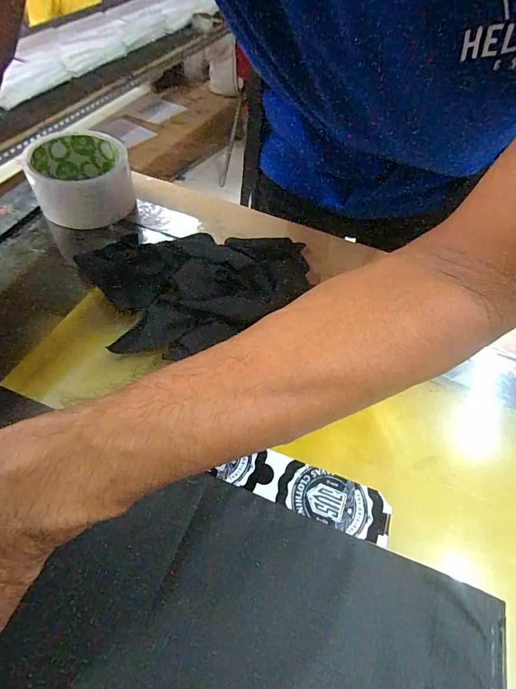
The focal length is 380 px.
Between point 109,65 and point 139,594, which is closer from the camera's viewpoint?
point 139,594

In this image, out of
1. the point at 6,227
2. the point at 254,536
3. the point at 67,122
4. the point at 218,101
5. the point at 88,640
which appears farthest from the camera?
the point at 218,101

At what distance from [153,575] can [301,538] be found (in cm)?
8.4

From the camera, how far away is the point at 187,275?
0.310 meters

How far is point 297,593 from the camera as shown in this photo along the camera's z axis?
0.209m

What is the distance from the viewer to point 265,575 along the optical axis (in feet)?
0.696

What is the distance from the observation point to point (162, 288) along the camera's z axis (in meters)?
0.309

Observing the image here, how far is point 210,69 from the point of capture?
224.0 cm

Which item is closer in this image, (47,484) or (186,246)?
(47,484)

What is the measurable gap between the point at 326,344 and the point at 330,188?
1.256ft

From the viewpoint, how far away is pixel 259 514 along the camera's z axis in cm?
22.6

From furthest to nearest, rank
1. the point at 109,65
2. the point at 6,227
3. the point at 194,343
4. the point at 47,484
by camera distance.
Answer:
1. the point at 109,65
2. the point at 6,227
3. the point at 194,343
4. the point at 47,484

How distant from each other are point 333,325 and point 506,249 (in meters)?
0.083

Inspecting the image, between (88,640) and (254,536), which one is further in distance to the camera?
(254,536)

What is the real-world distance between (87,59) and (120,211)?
4.452ft

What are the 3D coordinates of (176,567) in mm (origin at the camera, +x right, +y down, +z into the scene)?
(-44, 122, 208)

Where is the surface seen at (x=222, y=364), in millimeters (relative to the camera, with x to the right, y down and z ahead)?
(-17, 9, 179)

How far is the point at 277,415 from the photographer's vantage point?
0.578 feet

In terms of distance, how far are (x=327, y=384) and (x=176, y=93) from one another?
2494mm

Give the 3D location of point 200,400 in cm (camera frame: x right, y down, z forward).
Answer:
(-2.6, 2.5, 17.1)

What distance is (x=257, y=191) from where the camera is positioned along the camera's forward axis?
55.8cm

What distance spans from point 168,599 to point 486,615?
0.550 feet

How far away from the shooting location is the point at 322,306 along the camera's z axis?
0.195 m
